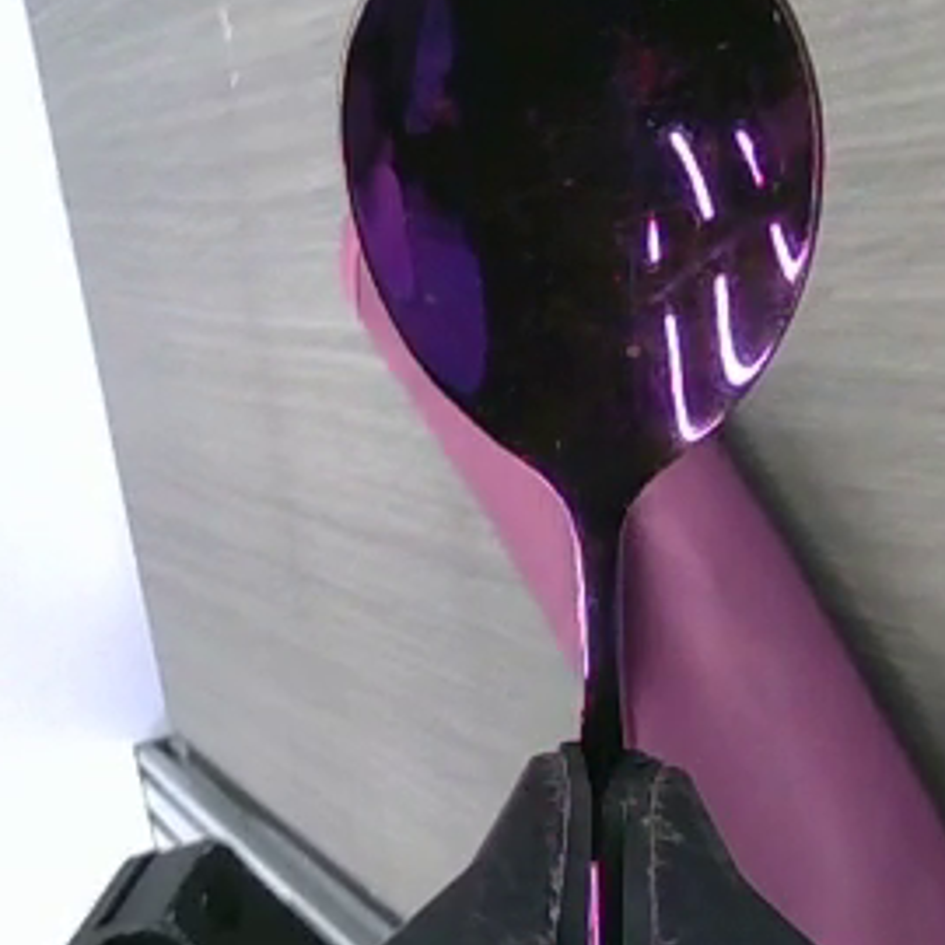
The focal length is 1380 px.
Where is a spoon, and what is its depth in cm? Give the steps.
Location: (582, 96)
Edges: (446, 391), (810, 238)
Size in the image = √((810 − 446)² + (391 − 238)²) = 395 px
Actual size ≈ 3.5 cm
Depth = focal length × actual size ÷ size in the image = 1380 × 3.5 ÷ 395 = 12.2 cm
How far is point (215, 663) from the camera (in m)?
0.659
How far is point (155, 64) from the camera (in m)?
0.525
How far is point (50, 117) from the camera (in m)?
0.650
